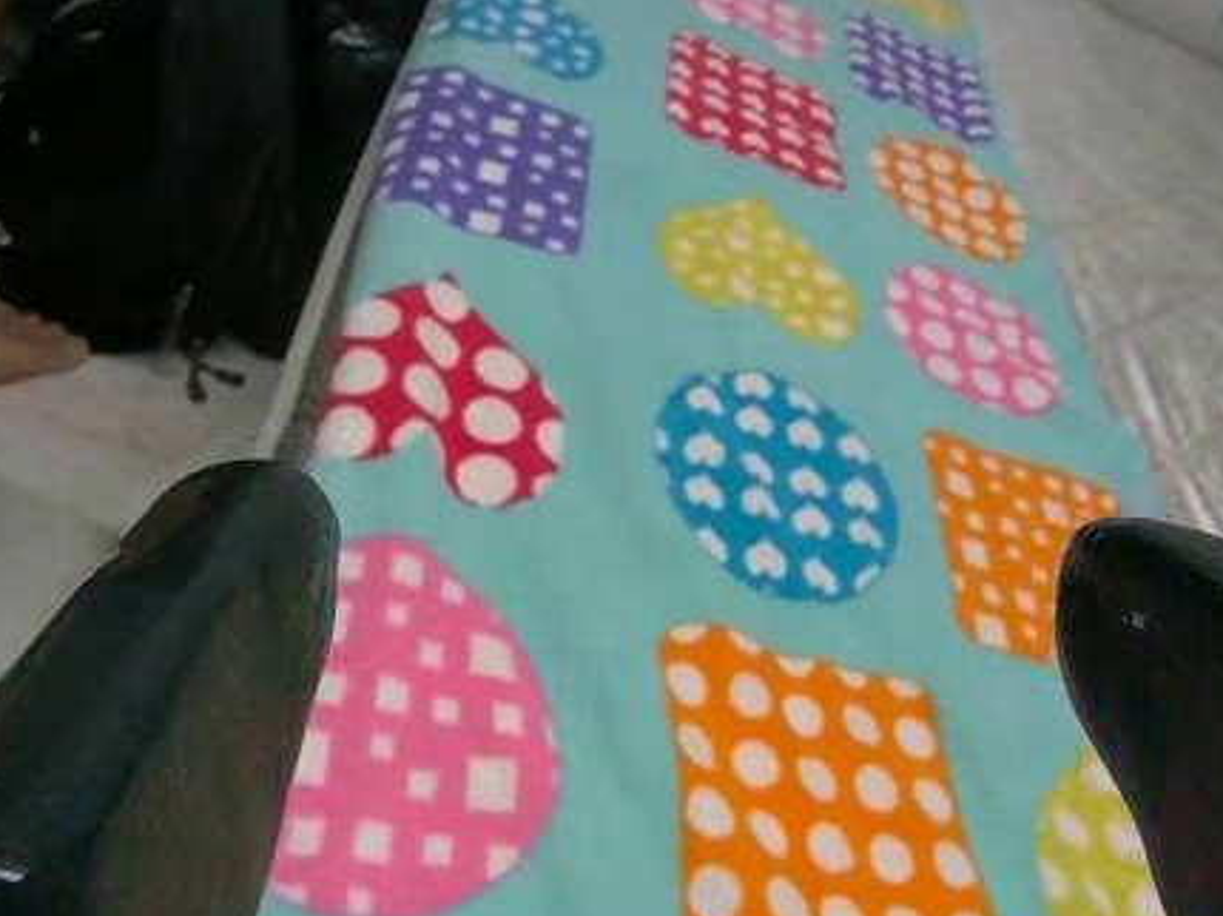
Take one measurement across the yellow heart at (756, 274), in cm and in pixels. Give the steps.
Actual size ≈ 11.2 cm
Endpoints: (692, 210), (824, 342)
Size in the image = √((824 − 692)² + (342 − 210)²) = 187 px
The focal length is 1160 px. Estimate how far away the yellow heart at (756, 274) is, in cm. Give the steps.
Depth = focal length × actual size / size in the image = 1160 × 11.2 / 187 = 69.5 cm
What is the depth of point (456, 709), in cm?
40.7
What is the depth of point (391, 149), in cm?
61.8
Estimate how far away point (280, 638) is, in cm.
8.6
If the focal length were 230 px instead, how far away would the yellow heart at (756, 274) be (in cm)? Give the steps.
Depth = focal length × actual size / size in the image = 230 × 11.2 / 187 = 13.8 cm
